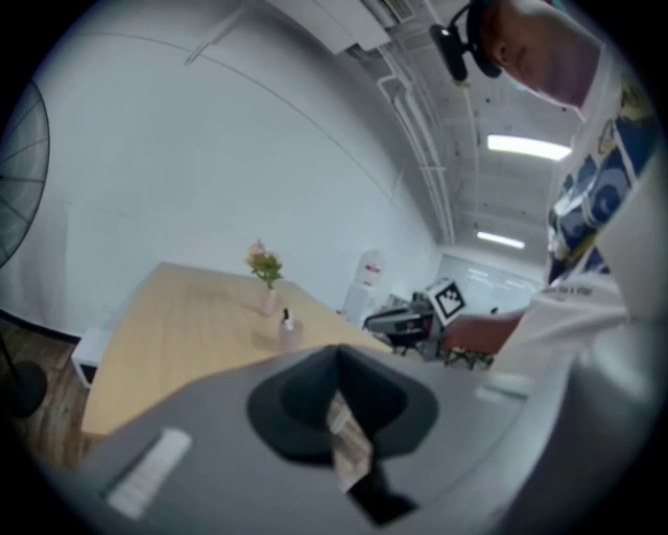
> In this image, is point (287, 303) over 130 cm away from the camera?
No.
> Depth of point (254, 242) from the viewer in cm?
As far as I can tell, point (254, 242) is 105 cm from the camera.
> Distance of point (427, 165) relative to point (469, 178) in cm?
As the crow flies, point (469, 178) to point (427, 165) is 195 cm.
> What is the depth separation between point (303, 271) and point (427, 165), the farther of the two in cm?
In this image, point (427, 165) is behind point (303, 271) by roughly 35 cm.
